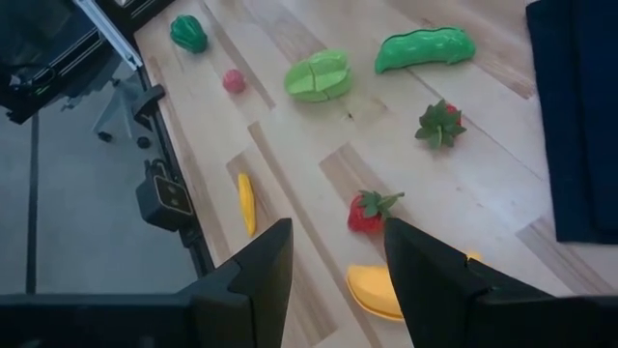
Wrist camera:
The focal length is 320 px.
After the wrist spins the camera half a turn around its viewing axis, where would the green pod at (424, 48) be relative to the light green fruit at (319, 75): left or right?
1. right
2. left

2

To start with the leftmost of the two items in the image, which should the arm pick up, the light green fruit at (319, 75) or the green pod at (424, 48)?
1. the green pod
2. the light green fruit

2

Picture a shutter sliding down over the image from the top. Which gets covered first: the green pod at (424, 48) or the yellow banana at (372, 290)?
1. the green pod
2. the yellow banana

1

